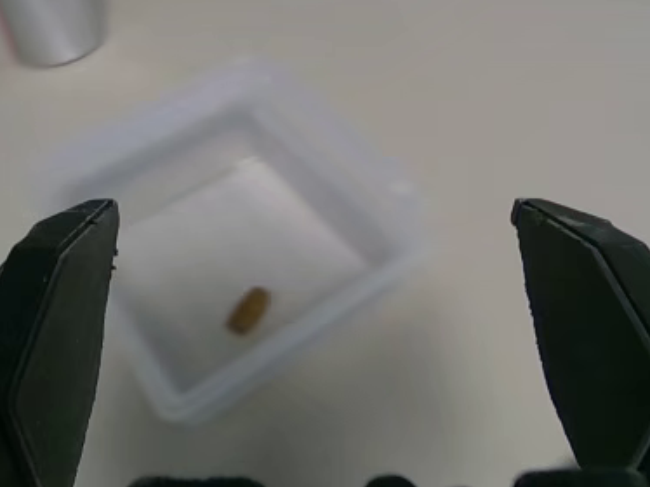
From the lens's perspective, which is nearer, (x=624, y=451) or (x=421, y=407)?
(x=624, y=451)

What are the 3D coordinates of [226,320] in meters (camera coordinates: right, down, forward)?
(-0.036, 0.028, 0.248)

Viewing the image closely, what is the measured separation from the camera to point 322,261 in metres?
0.26

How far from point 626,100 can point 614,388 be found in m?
0.24

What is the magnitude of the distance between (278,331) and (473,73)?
160mm

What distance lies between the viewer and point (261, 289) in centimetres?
25.2

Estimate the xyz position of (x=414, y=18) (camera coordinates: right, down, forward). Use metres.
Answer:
(0.047, -0.118, 0.356)

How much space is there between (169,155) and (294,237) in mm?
70

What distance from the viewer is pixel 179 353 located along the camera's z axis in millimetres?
239

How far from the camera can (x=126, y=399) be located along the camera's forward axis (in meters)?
0.23

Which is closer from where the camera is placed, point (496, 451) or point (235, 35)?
point (496, 451)

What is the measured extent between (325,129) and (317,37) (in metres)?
0.08

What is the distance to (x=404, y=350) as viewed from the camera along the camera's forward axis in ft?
0.76

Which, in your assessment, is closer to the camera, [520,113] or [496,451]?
[496,451]

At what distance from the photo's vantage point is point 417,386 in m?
0.22

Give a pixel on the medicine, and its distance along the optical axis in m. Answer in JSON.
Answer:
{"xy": [249, 312], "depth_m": 0.245}

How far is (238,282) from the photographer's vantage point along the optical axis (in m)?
0.26

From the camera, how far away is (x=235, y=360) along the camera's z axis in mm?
228
